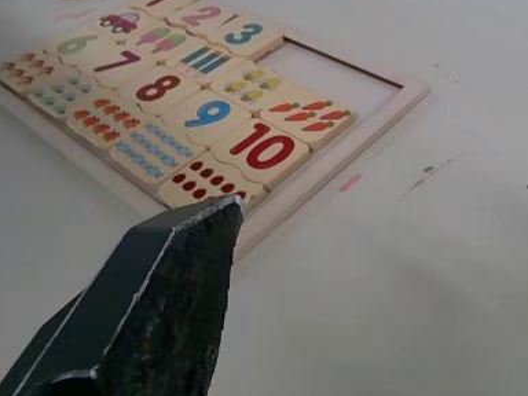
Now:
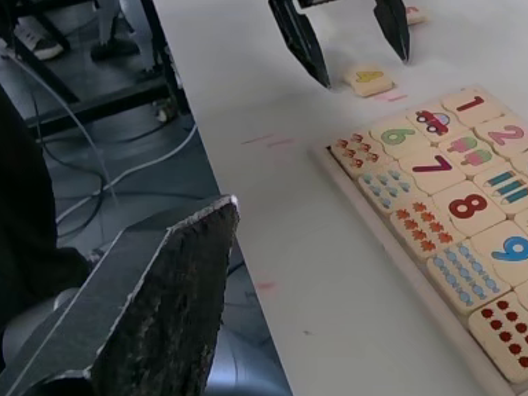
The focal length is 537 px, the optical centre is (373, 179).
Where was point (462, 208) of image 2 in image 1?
[152, 91]
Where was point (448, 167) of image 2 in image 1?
[136, 58]
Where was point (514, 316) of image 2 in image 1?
[209, 172]
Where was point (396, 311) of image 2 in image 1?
[75, 209]
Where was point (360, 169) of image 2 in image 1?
[31, 85]
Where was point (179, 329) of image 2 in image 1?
on the gripper
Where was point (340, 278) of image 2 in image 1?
[5, 198]
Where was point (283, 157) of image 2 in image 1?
out of view
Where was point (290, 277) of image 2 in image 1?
out of view
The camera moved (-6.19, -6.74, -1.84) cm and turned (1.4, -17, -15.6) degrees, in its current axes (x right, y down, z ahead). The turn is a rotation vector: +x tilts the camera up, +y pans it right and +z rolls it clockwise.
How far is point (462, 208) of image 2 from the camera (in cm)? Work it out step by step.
In image 1: (152, 91)
Lens distortion: small
Without the rotation = (152, 91) rotated by (-1.4, 17, 15.6) degrees = (348, 78)
Disparity in y = 78 − 208 = -130 px
Pixels from centre = 78 − 179 = -101 px
Depth = (focal length × move down − pixels from centre × move ahead) / disparity = (537 × (-6.74) − (-101) × (-1.84)) / (-130) = (-3619.38 − 185.84) / (-130) = -3805.22 / (-130) = 29.3 cm
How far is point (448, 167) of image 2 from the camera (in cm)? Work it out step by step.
In image 1: (136, 58)
Lens distortion: small
Without the rotation = (136, 58) rotated by (-1.4, 17, 15.6) degrees = (343, 46)
Disparity in y = 46 − 167 = -121 px
Pixels from centre = 46 − 179 = -133 px
Depth = (focal length × move down − pixels from centre × move ahead) / disparity = (537 × (-6.74) − (-133) × (-1.84)) / (-121) = (-3619.38 − 244.72) / (-121) = -3864.1 / (-121) = 31.9 cm
